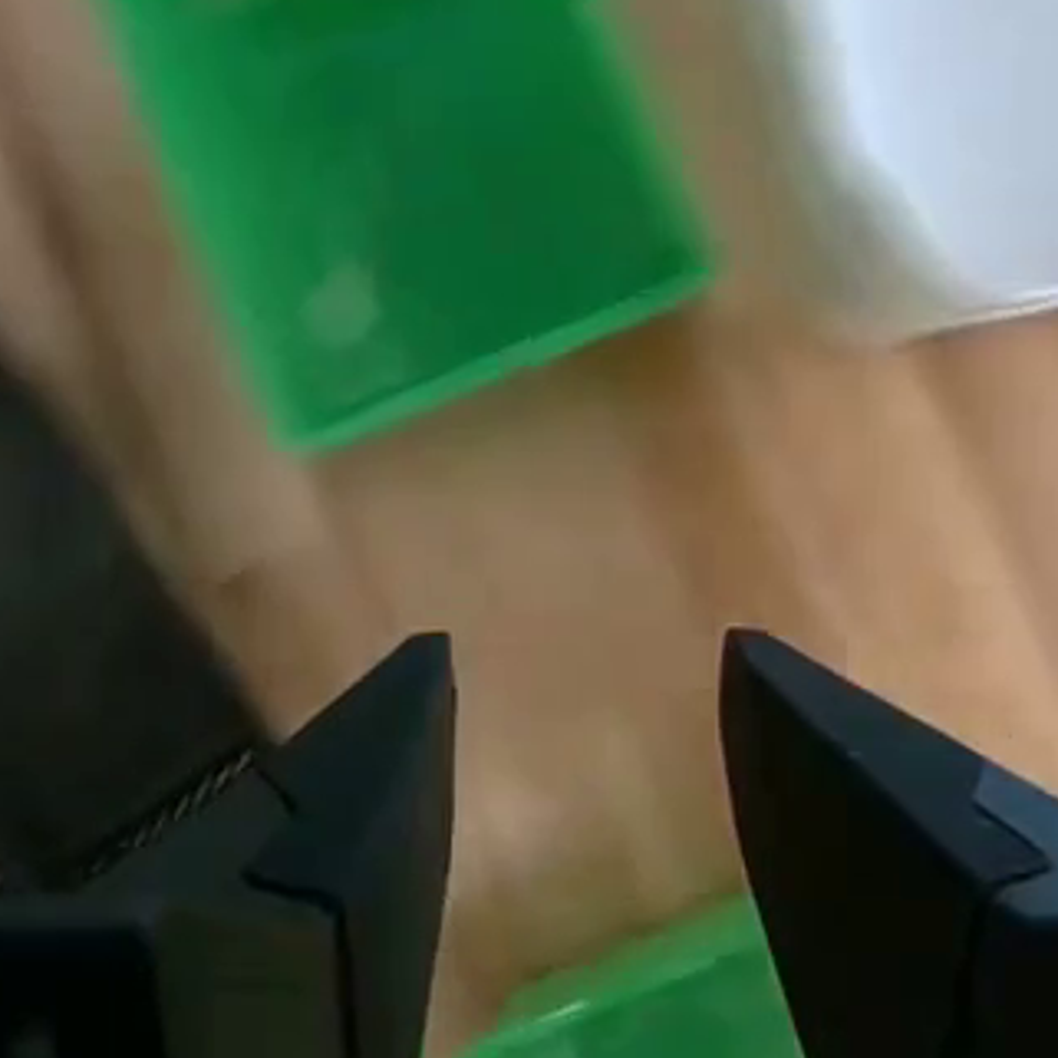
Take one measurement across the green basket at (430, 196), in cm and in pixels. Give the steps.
Real span ≈ 13.8 cm
Edge pixels: (169, 189), (595, 11)
Span in the image = √((595 − 169)² + (189 − 11)²) = 462 px
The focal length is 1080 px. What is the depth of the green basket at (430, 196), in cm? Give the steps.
Distance from the camera = focal length × real span / span in the image = 1080 × 13.8 / 462 = 32.3 cm
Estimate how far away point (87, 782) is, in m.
0.309
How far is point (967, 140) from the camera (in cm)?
31.4
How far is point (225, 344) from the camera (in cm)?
31.7
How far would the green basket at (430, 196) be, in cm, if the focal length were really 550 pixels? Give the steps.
Distance from the camera = focal length × real span / span in the image = 550 × 13.8 / 462 = 16.4 cm
